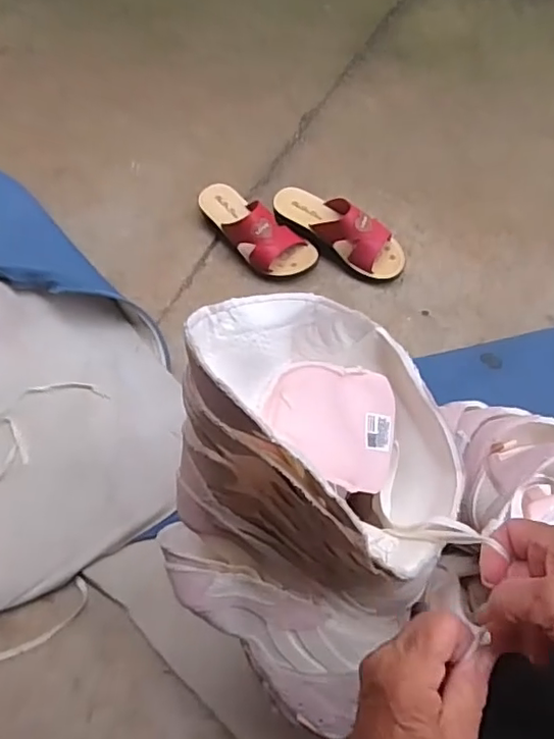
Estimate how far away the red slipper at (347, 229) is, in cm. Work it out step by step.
Opposite edges: (284, 187), (402, 272)
Real size parallel to the image plane: about 22.0 cm
Apparent size = sqrt((402 - 284)^2 + (272 - 187)^2) = 145 px
Focal length: about 600 px
Distance from the camera = focal length * real size / apparent size = 600 * 22.0 / 145 = 91.0 cm
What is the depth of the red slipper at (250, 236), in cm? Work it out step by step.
Opposite edges: (201, 190), (302, 273)
Real size parallel to the image plane: about 20.1 cm
Apparent size = sqrt((302 - 201)^2 + (273 - 190)^2) = 131 px
Distance from the camera = focal length * real size / apparent size = 600 * 20.1 / 131 = 92.1 cm
